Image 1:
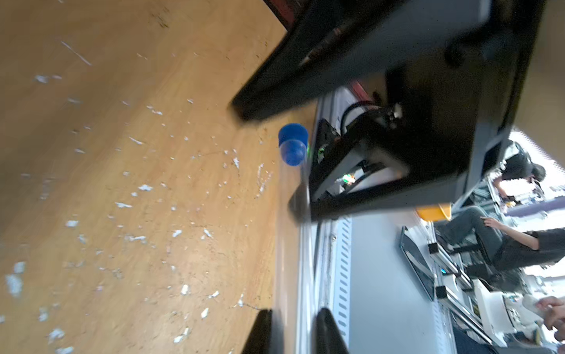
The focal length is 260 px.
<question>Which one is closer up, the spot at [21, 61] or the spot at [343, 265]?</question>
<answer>Going with the spot at [21, 61].</answer>
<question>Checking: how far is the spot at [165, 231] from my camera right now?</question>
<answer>Close to 10.1 inches.</answer>
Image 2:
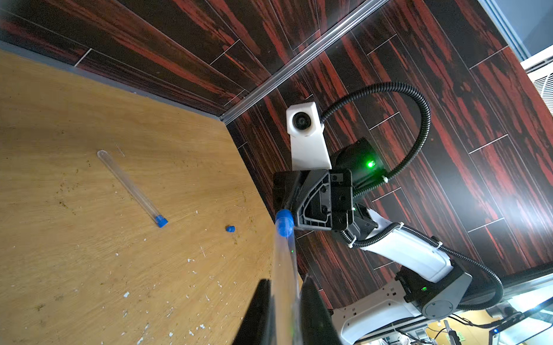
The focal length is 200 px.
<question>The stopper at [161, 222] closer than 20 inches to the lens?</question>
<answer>Yes</answer>
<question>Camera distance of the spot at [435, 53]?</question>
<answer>Roughly 25.0 inches.</answer>
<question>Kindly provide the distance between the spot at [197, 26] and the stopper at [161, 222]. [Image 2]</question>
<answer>Around 15.7 inches, point to point.</answer>
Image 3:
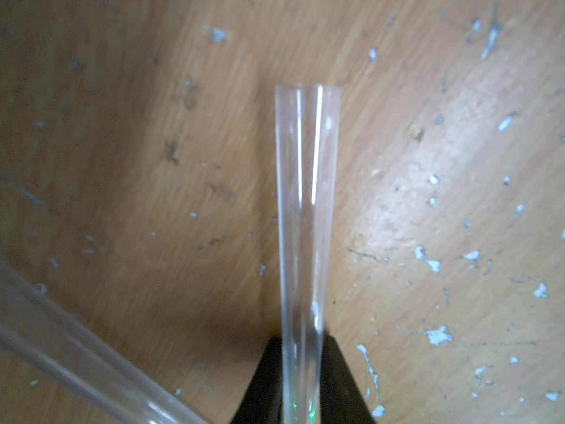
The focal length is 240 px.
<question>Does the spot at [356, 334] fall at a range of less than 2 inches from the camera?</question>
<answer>No</answer>
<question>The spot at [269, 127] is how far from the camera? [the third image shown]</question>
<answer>2.5 inches from the camera.</answer>
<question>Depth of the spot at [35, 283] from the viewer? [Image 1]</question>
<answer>It's roughly 7.2 inches from the lens.</answer>
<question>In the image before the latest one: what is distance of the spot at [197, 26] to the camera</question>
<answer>17.7 inches from the camera.</answer>
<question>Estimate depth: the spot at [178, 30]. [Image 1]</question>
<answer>Maybe 13.9 inches.</answer>
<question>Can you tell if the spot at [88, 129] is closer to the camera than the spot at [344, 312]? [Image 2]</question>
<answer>Yes</answer>
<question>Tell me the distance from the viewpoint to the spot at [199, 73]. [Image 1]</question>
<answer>Roughly 14.0 inches.</answer>
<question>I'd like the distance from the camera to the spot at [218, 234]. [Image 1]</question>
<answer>The spot at [218, 234] sits about 11.6 inches away.</answer>
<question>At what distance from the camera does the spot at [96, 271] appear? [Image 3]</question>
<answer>Its depth is about 3.2 inches.</answer>
